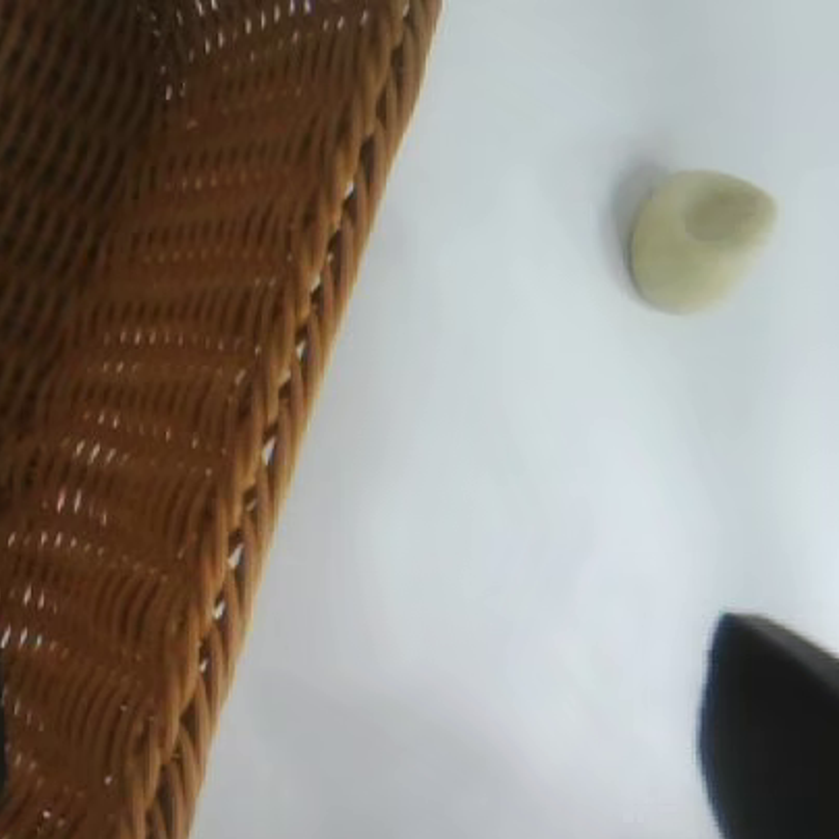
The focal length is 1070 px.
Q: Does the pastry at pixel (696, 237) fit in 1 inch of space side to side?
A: No
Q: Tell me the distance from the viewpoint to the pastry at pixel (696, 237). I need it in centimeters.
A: 42.5 centimeters
